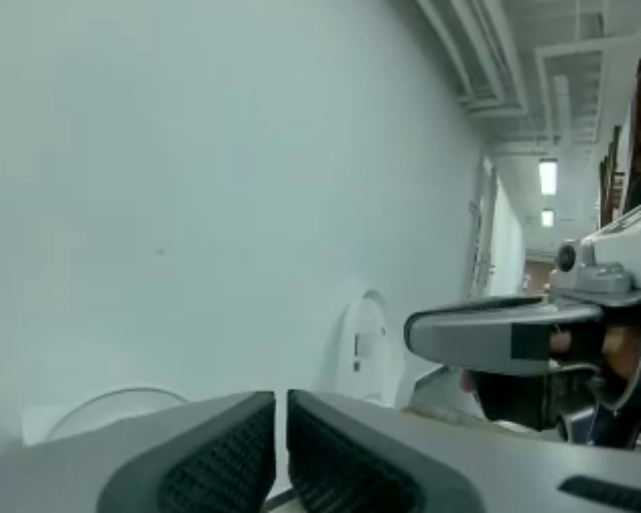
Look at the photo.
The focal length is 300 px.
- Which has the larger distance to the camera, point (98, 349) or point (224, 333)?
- Point (224, 333)
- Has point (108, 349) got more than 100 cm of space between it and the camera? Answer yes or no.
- No
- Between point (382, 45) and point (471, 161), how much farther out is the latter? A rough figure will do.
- 106 cm
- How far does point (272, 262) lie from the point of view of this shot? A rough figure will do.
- 97 cm
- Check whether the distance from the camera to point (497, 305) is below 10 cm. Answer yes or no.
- No
